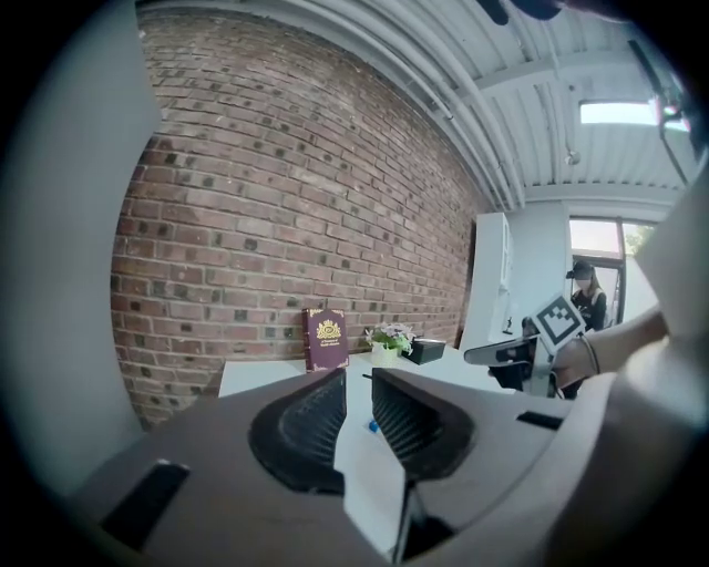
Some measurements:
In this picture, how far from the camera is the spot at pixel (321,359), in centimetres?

about 53 centimetres

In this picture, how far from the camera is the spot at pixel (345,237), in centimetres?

about 67 centimetres

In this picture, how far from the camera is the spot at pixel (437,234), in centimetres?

about 105 centimetres

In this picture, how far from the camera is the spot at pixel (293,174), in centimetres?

about 52 centimetres

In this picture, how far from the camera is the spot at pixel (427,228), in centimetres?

about 98 centimetres

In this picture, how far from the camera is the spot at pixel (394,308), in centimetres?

about 88 centimetres

